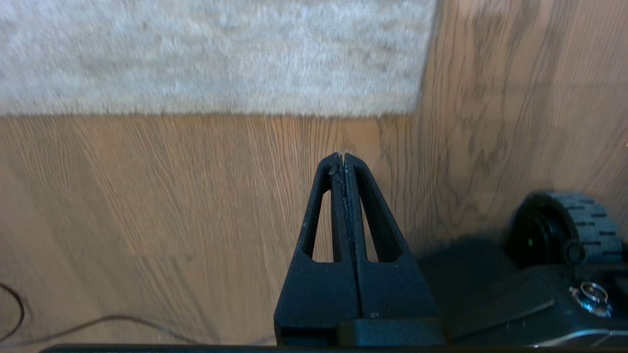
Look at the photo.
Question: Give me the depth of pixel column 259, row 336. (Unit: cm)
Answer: approximately 74 centimetres

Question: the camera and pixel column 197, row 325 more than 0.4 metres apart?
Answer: yes

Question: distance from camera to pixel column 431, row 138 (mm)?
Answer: approximately 457 millimetres

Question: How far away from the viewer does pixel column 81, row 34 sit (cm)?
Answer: approximately 39 centimetres

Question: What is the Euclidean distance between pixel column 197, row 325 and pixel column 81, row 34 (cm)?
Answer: approximately 61 centimetres

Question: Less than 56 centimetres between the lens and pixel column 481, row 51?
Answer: yes

